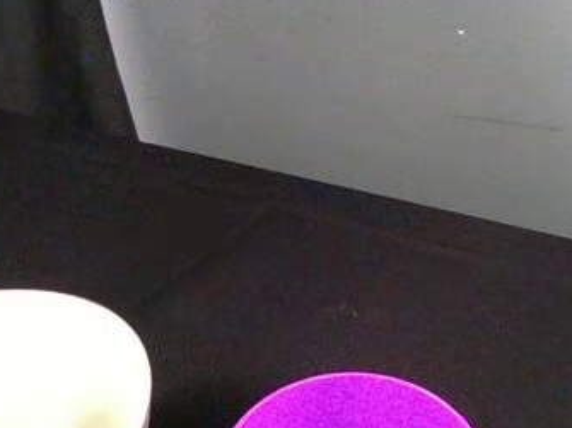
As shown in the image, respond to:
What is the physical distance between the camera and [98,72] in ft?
2.869

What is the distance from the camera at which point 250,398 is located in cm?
29.8

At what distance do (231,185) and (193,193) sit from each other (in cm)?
2.8

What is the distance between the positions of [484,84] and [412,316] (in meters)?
0.424

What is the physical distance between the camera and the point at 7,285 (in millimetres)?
401

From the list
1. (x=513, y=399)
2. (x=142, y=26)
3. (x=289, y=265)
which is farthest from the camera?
(x=142, y=26)

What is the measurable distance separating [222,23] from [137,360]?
70.4 centimetres

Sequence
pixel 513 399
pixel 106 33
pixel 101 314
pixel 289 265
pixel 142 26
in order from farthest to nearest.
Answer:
pixel 142 26, pixel 106 33, pixel 289 265, pixel 513 399, pixel 101 314

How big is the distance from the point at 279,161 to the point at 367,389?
751 millimetres

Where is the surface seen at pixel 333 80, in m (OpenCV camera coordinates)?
(0.057, -0.157, 0.795)

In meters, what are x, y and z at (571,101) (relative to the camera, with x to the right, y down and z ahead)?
(0.278, -0.110, 0.648)

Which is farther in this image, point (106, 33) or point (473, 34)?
point (106, 33)

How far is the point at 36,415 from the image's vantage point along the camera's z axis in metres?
0.255

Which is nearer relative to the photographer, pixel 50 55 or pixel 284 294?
pixel 284 294

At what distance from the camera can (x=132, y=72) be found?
3.252 ft

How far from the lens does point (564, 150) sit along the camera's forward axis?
67.3cm

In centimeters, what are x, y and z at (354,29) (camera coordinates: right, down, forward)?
(7.6, -20.5, 75.0)

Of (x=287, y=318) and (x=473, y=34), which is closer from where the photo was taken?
(x=287, y=318)

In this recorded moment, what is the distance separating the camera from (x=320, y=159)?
0.858 m

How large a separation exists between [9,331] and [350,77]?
1.945 feet

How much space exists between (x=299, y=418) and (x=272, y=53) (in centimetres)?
71.5

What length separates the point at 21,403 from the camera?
255 mm

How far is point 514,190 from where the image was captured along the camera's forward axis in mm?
722
